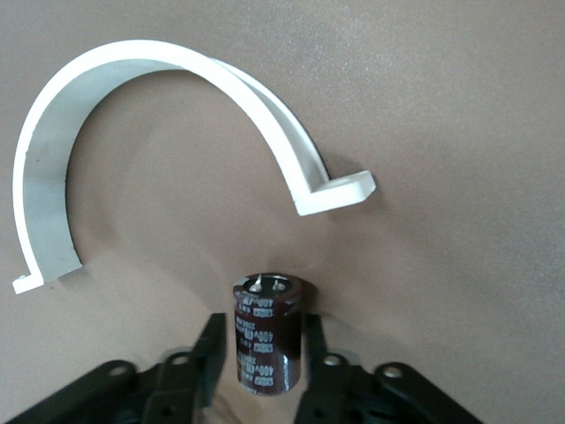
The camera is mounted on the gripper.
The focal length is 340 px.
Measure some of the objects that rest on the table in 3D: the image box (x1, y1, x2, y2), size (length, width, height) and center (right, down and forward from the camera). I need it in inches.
white plastic pipe clamp: [13, 41, 376, 293]; [7.5, 3.6, 1.0]; [-2.6, -1.0, 6.2] in

